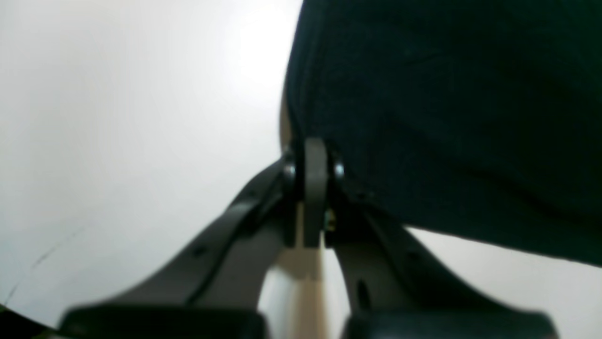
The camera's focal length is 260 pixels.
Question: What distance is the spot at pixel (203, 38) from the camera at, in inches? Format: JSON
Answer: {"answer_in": 5.2}

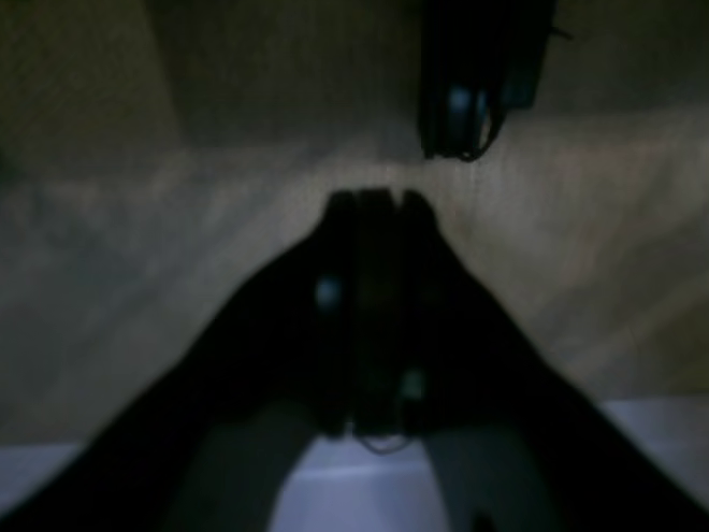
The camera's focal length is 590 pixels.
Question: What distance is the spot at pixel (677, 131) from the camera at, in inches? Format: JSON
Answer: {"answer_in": 28.1}

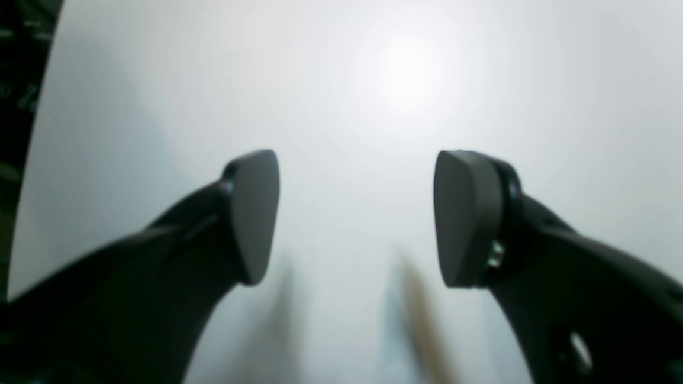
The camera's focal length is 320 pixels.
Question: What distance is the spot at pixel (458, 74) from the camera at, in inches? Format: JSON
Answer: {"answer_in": 8.1}

